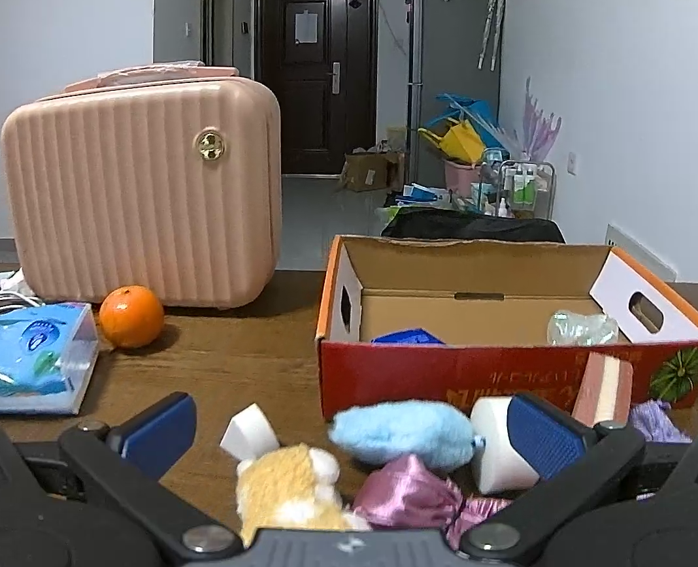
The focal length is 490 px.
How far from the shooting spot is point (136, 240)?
0.456m

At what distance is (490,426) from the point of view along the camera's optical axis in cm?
26.4

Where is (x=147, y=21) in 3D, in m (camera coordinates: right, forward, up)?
(-1.096, 2.215, 1.412)

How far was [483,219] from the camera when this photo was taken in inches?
49.30

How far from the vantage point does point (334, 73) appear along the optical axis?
436.6 cm

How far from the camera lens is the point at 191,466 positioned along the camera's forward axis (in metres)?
0.299

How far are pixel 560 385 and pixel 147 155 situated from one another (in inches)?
15.94

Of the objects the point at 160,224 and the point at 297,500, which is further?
the point at 160,224

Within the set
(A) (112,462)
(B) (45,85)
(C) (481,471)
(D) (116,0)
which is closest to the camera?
(A) (112,462)

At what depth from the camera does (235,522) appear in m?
0.258

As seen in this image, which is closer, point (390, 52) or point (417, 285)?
point (417, 285)

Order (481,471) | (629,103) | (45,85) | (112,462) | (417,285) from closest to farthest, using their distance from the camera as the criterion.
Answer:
(112,462) < (481,471) < (417,285) < (629,103) < (45,85)

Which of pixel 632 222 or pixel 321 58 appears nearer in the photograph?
pixel 632 222

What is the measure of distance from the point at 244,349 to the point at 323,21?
14.785 feet

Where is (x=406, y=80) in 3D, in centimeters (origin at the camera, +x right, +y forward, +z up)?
(54.4, 438.0, 193.8)

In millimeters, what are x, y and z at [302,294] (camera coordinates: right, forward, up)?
(-52, 549, -13)

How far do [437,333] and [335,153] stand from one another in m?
4.435

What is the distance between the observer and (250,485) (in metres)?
0.230

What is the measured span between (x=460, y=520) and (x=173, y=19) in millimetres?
3023

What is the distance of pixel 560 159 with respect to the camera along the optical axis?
72.64 inches

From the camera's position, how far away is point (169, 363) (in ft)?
1.350

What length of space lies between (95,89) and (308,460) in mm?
435

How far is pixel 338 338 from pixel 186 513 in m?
0.292
